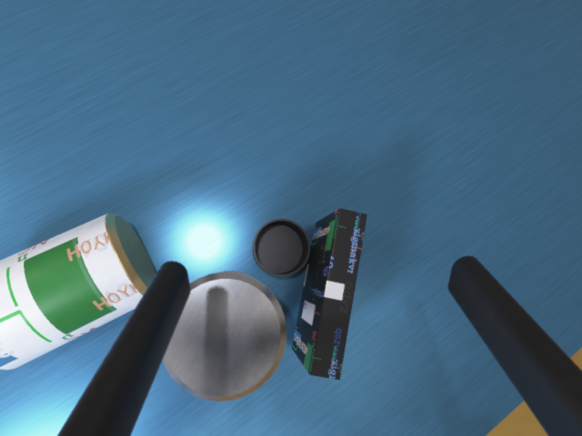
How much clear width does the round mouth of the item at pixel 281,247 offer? About 4.6 cm.
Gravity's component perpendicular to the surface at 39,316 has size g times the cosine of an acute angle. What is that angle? About 24°.
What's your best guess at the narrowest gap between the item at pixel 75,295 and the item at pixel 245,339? About 2.2 cm.
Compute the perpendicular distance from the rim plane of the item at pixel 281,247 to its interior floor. About 2.5 cm.
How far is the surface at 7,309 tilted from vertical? About 86°.
